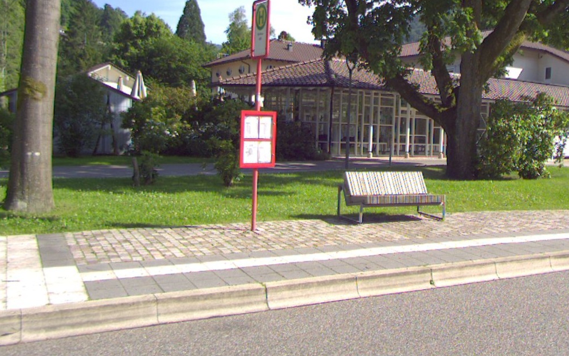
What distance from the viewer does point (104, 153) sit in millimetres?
23222

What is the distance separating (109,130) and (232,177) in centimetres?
1202

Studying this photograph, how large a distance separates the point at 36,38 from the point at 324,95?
23746 millimetres

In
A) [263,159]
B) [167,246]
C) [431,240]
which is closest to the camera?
[167,246]

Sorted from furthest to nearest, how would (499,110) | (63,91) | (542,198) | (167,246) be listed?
(63,91) > (499,110) > (542,198) > (167,246)

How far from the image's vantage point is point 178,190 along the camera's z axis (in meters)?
10.9

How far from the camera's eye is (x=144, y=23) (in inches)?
3014

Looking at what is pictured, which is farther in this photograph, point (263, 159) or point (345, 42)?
point (345, 42)

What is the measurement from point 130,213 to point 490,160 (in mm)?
11615

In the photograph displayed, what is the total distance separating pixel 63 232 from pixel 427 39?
11064 millimetres

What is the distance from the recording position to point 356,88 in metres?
28.6

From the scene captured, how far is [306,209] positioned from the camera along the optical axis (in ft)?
31.2

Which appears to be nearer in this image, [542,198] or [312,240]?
[312,240]

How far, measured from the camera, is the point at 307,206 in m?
9.96

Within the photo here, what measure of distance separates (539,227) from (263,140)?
4.72 metres

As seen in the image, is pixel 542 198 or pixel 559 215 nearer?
pixel 559 215

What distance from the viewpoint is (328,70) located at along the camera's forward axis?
86.7 ft

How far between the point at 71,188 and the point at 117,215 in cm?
309

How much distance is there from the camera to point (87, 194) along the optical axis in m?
10.1

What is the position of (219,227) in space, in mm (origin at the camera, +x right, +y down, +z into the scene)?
(-855, 633, 7773)

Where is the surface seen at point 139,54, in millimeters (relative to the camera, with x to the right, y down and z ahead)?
(-17902, -14790, 72497)

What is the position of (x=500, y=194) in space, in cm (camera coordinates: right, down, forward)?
(491, 36, 1241)

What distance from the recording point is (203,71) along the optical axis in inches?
2832
